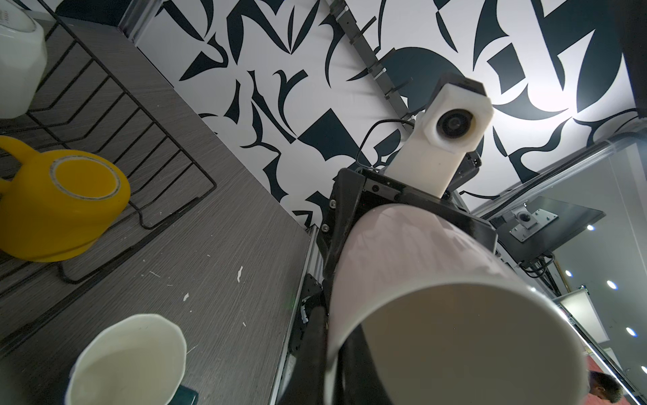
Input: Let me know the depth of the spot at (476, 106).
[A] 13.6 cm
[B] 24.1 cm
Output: [A] 13.6 cm
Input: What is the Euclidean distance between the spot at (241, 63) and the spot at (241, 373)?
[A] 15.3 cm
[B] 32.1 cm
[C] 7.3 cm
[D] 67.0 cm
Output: [D] 67.0 cm
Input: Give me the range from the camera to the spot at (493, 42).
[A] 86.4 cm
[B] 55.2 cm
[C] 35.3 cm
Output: [B] 55.2 cm
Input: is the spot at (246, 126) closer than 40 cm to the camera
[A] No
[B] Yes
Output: [A] No
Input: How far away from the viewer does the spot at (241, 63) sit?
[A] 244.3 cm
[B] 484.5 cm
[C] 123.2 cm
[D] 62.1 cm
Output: [D] 62.1 cm
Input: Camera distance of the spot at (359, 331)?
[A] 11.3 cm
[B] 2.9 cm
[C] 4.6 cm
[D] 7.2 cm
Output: [D] 7.2 cm
